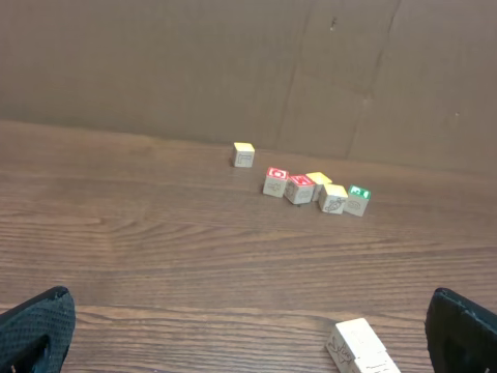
<question>Can you tell me the distance from the gripper's fingers to the cube at (358, 193)?</question>
<answer>about 412 millimetres</answer>
<question>Can you tell me the distance from the gripper's fingers to the block at (278, 175)?</question>
<answer>about 385 millimetres</answer>
